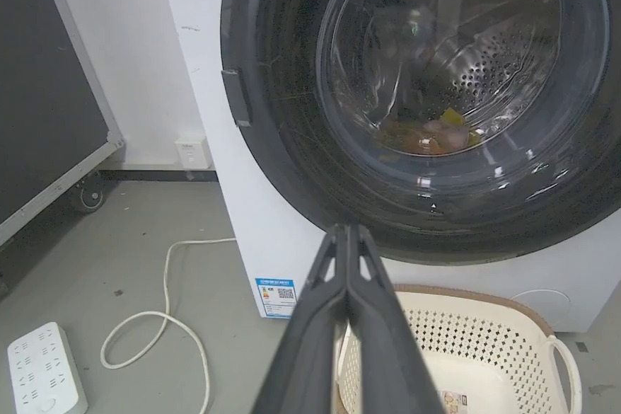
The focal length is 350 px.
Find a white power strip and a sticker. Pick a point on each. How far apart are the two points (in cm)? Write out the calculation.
White power strip: at (51, 400), depth ≈ 56.4 cm
Sticker: at (274, 288), depth ≈ 61.8 cm
Difference in the image plane ≈ 41.8 cm
Depth difference = 61.8 - 56.4 = 5.4 cm
Total distance = √(difference in the image plane² + depth difference²) = √(41.8² + 5.4²) = 42.1 cm
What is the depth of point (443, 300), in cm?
56.3
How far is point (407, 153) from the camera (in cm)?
47.7
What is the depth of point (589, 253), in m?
0.50
